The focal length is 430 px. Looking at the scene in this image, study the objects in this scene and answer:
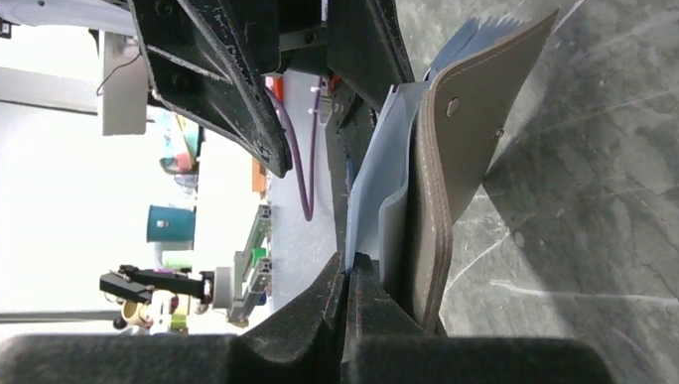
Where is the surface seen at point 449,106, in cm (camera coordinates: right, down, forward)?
(3.7, -2.8, 14.2)

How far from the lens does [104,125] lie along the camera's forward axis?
977 millimetres

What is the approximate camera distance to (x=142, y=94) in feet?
3.565

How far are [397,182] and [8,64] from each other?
3.500 m

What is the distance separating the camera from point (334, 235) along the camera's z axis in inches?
19.43

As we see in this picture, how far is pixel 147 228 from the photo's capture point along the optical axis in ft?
9.082

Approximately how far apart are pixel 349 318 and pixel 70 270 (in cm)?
306.9

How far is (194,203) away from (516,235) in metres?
3.022

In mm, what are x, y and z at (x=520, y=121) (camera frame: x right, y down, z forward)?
(96, -37, 223)

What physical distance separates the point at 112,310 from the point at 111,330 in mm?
121

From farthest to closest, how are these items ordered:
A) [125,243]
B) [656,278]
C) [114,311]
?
[125,243] > [114,311] > [656,278]

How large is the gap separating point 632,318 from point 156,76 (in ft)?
0.698

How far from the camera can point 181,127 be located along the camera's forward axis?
3158mm

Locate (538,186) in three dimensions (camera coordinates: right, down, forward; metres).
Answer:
(0.098, -0.003, 0.205)

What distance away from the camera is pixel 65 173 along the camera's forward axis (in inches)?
113.52

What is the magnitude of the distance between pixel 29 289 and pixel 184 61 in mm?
3015

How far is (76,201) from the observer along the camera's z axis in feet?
9.299

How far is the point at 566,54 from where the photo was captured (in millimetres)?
198

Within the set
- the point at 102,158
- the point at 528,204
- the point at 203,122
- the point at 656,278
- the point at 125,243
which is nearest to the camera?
the point at 656,278

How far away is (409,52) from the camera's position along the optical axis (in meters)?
0.361

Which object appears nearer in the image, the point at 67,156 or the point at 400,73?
the point at 400,73

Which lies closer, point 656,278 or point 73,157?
point 656,278

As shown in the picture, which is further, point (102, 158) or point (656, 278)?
point (102, 158)
